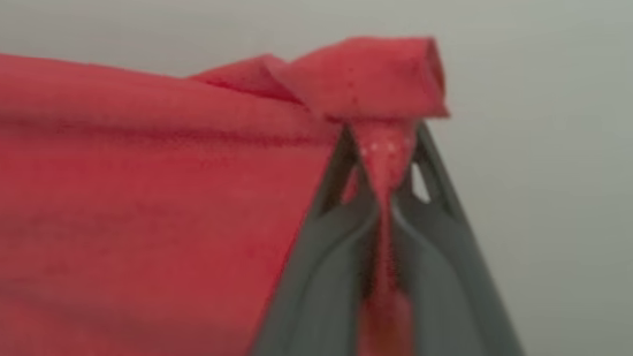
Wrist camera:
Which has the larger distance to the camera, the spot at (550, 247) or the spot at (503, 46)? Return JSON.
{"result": "spot at (550, 247)"}

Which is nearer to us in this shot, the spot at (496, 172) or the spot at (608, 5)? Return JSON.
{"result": "spot at (608, 5)"}

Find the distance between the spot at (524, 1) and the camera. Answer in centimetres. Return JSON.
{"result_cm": 22.0}

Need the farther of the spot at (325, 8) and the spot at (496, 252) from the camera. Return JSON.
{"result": "spot at (496, 252)"}

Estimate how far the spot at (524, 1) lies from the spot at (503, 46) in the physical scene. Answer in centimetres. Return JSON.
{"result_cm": 2.2}

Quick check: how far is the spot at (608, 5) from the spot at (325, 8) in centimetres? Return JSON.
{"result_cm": 12.1}

